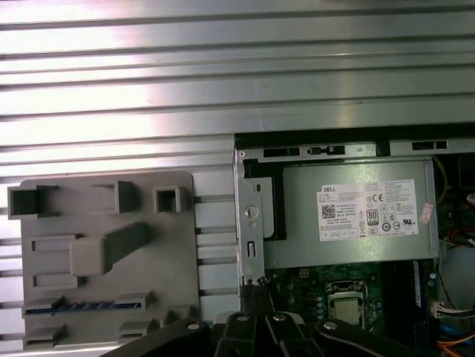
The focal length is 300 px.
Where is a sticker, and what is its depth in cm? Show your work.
Pixel: (355, 211)
Edge pixels: (318, 213), (415, 206)
Size in pixels = √((415 - 318)² + (213 - 206)²) = 97 px
Physical size ≈ 7.7 cm
Depth = focal length · physical size / size in pixels = 300 · 7.7 / 97 = 23.8 cm
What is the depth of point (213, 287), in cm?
37.5
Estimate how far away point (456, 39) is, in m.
0.392
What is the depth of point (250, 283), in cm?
20.7
